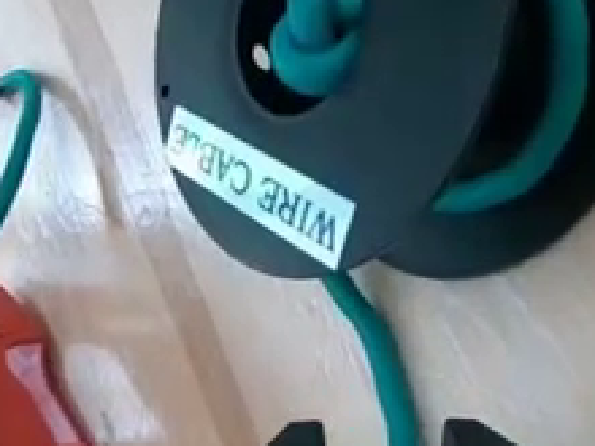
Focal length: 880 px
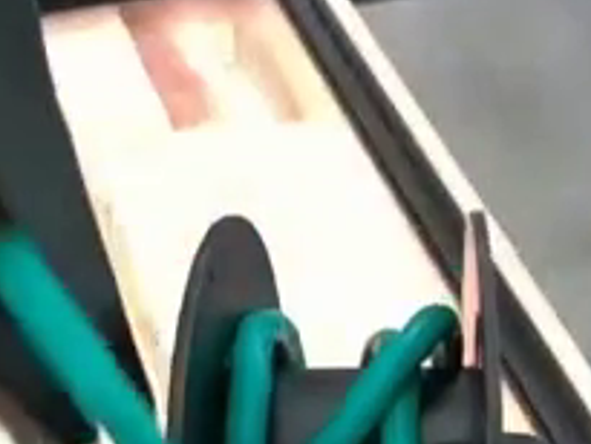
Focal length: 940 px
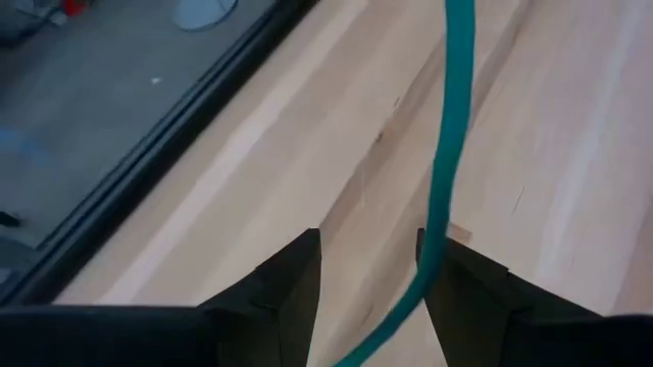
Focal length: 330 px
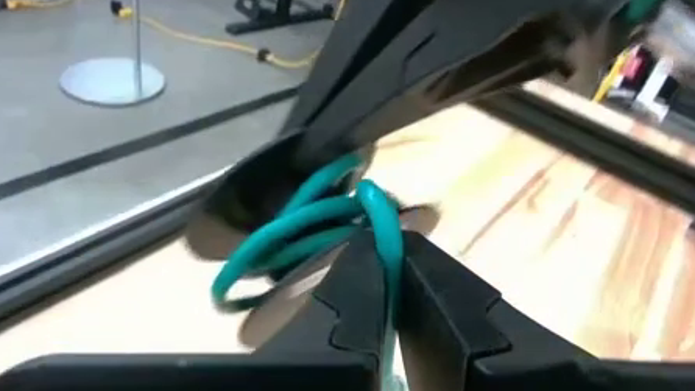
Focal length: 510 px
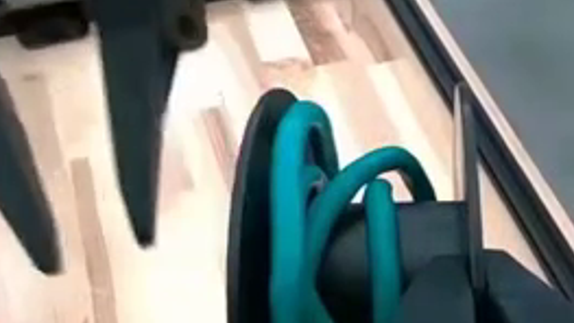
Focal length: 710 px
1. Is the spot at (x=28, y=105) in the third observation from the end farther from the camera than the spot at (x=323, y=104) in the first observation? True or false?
True
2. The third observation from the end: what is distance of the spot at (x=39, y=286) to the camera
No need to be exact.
Around 0.23 meters
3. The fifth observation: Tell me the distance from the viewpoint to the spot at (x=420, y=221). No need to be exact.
Around 0.12 meters
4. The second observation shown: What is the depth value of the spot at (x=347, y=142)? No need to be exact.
Around 0.54 meters
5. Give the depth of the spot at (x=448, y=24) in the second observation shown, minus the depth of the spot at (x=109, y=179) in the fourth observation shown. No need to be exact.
0.33 meters
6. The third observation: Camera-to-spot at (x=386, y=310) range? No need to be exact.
Around 0.19 meters
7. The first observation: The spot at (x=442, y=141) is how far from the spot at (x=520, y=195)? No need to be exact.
Around 0.03 meters
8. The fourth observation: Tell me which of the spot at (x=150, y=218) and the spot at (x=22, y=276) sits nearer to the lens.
The spot at (x=22, y=276)
